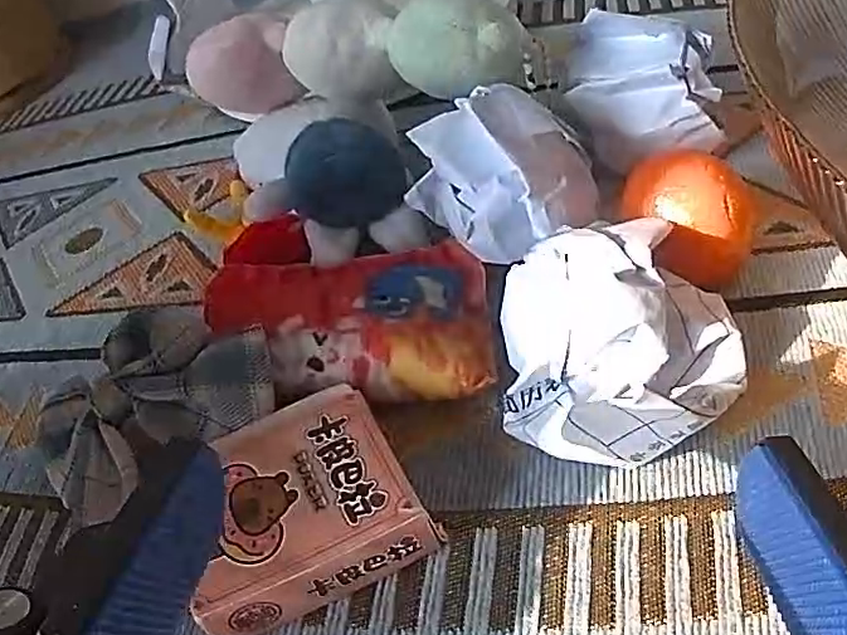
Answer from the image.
> From the viewpoint of someone standing in front of the camera but facing toward the lens, on which side, left or right, does the crumpled paper ball sit relative to the plush doll?
Left.
> If this image were projected onto a see-through screen, is the crumpled paper ball on the left or right for viewers on the projector's side?
Right.
